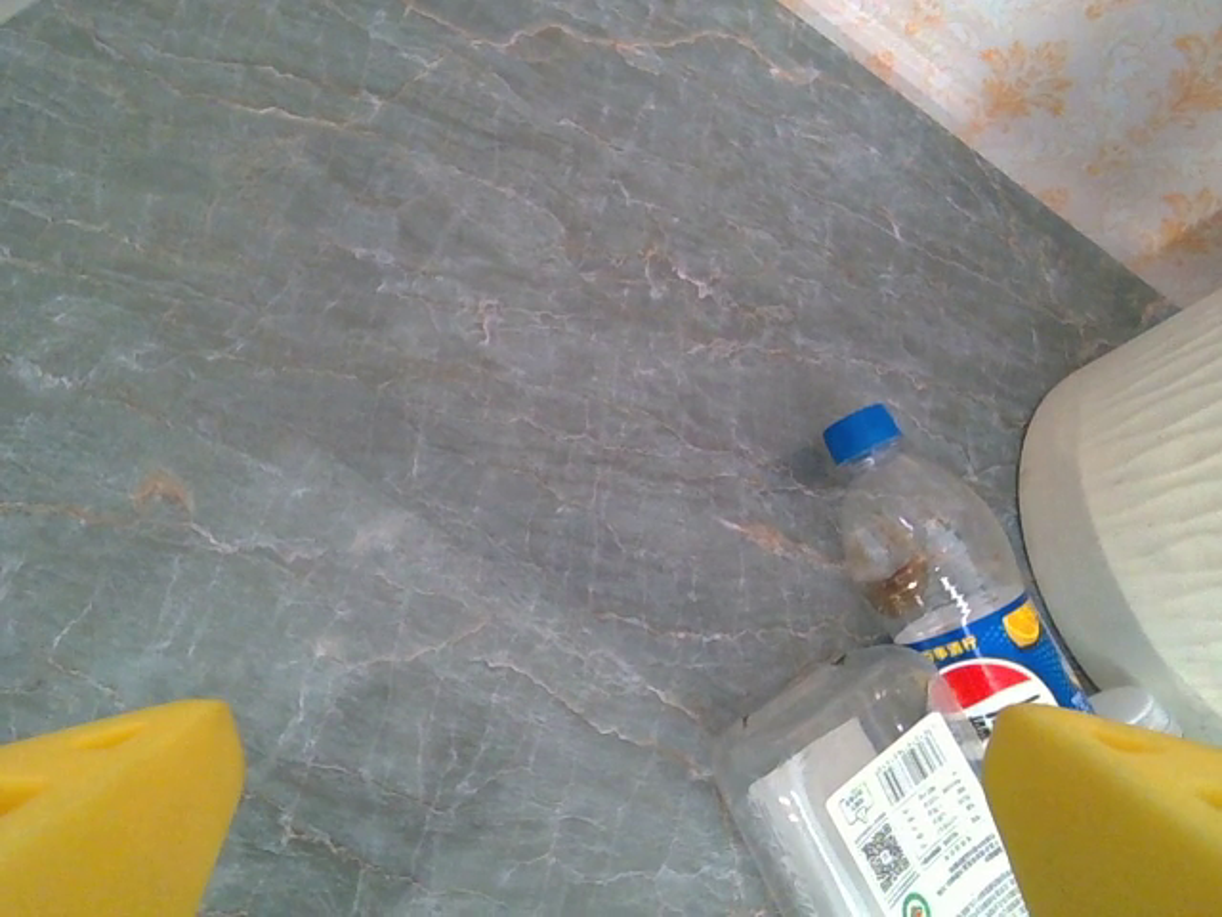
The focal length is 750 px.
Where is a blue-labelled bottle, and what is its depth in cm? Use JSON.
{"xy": [930, 562], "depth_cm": 30.8}
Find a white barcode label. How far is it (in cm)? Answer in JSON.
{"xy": [913, 822], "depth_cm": 25.7}
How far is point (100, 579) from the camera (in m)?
0.250
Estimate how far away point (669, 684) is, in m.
0.298
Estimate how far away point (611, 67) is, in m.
0.394
